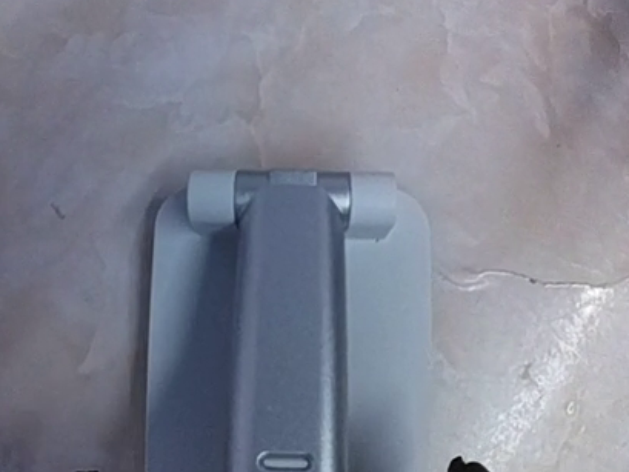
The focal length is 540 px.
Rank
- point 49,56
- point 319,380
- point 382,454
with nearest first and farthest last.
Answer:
point 319,380 < point 382,454 < point 49,56

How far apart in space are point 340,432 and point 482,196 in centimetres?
8.2

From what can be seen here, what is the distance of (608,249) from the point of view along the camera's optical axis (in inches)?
5.73

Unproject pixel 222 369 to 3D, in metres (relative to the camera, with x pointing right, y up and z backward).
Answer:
(-0.021, -0.030, -0.119)

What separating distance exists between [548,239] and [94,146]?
129mm

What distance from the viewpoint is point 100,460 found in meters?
0.124

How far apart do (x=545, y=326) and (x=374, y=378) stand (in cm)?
5.3

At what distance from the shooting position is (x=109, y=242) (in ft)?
0.444

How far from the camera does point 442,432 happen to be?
0.132 meters

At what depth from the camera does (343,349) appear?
9.9 centimetres

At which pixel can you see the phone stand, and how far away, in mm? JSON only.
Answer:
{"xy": [283, 323], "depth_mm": 98}

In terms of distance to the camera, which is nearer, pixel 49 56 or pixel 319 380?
pixel 319 380

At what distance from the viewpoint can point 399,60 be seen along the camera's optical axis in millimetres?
152

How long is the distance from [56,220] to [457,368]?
0.373 ft

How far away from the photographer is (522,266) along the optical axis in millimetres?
142

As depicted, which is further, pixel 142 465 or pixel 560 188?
pixel 560 188

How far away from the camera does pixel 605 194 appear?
0.488ft

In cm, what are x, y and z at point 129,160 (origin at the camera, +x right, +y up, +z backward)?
(-5.0, 2.0, -14.0)
